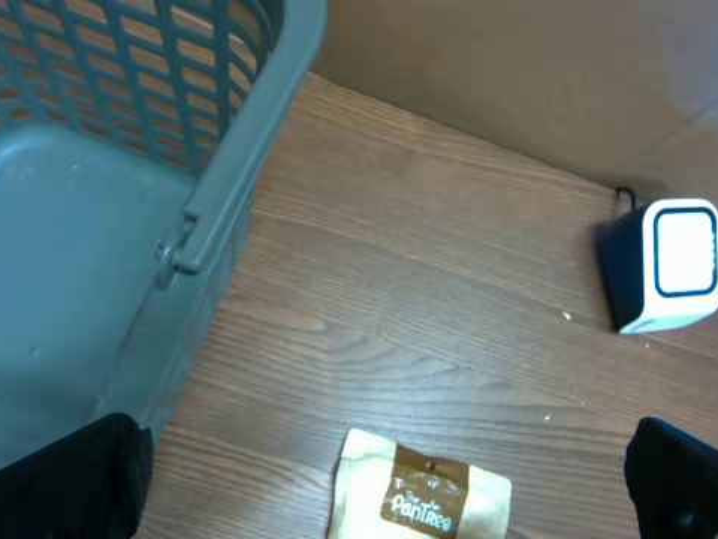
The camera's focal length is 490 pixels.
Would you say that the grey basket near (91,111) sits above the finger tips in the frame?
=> Yes.
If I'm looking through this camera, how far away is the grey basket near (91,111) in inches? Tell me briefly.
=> It's about 15.5 in away.
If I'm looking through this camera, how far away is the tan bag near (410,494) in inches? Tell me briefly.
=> It's about 16.3 in away.
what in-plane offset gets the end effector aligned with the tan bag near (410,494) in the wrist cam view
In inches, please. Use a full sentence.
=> Move 1.1 in to the right and 11.1 in down to align with the tan bag near (410,494).
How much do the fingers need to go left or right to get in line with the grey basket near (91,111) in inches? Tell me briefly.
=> It comes to 9.2 in to the left.
